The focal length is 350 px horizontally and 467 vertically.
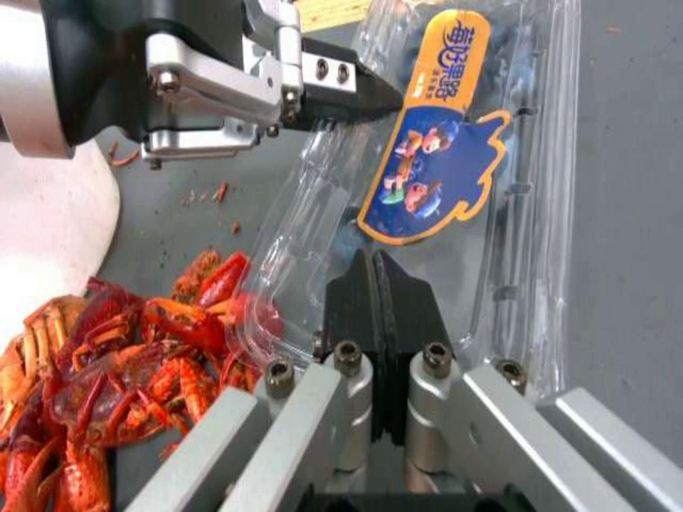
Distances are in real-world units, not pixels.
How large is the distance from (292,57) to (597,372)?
0.143 m

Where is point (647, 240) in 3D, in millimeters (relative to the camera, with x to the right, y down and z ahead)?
(115, -6, 130)

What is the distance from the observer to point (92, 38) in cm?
10.3

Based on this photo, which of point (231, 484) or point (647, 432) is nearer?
point (231, 484)

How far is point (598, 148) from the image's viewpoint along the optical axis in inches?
6.18

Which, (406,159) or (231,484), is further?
(406,159)

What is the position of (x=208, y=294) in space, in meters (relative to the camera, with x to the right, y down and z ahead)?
(-0.060, 0.012, 0.154)

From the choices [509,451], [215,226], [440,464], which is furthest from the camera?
[215,226]

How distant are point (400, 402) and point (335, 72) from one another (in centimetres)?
11.9

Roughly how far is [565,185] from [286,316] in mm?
131

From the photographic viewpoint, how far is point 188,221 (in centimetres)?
22.3

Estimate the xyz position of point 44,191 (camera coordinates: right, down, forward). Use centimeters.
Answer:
(-16.0, -2.8, 18.5)

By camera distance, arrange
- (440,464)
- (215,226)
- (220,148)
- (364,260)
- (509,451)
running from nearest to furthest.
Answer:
(509,451) → (440,464) → (364,260) → (220,148) → (215,226)

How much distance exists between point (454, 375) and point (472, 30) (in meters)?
0.155

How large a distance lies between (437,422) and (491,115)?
0.126 metres

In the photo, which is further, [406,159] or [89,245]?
[89,245]

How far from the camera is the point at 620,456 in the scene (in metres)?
0.063

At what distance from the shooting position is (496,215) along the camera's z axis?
0.498 feet

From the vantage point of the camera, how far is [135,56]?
10.9cm

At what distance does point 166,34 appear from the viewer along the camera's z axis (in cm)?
10.3

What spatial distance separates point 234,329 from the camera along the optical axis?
14.4 cm

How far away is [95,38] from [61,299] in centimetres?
12.3

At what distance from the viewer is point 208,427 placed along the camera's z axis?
70mm
